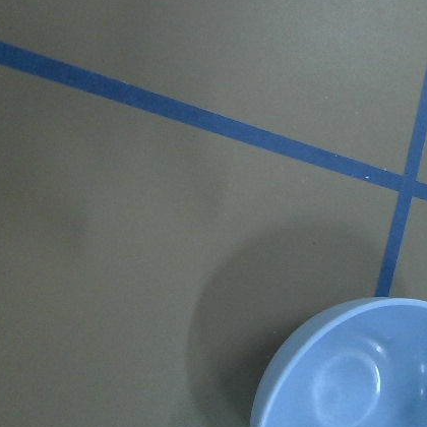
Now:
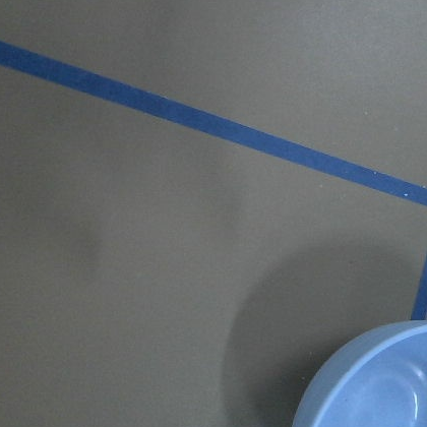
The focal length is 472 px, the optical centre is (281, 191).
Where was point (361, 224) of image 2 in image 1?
[323, 206]
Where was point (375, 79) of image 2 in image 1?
[335, 64]
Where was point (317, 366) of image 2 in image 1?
[282, 345]
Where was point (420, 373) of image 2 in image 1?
[380, 349]
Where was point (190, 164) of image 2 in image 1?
[151, 147]
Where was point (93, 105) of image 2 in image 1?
[52, 90]
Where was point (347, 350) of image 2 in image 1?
[306, 326]
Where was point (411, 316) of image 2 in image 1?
[374, 294]
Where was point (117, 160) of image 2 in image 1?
[77, 144]
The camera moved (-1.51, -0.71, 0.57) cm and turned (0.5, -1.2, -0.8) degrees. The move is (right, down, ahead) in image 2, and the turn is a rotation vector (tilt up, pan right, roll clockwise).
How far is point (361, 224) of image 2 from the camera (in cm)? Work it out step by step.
In image 1: (323, 206)
Lens distortion: small
Without the rotation = (323, 206) rotated by (-0.5, 1.2, 0.8) degrees = (333, 211)
Parallax in x = 333 - 361 = -28 px
Pixels from centre = 333 - 281 = 52 px
Depth = (focal length · move right - pixels from centre · move ahead) / parallax = (472 · (-1.51) - 52 · 0.57) / (-28) = (-712.72 - 29.64) / (-28) = -742.36 / (-28) = 26.5 cm
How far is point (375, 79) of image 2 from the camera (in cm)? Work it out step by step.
In image 1: (335, 64)
Lens distortion: small
Without the rotation = (335, 64) rotated by (-0.5, 1.2, 0.8) degrees = (347, 69)
Parallax in x = 347 - 375 = -28 px
Pixels from centre = 347 - 281 = 66 px
Depth = (focal length · move right - pixels from centre · move ahead) / parallax = (472 · (-1.51) - 66 · 0.57) / (-28) = (-712.72 - 37.62) / (-28) = -750.34 / (-28) = 26.8 cm
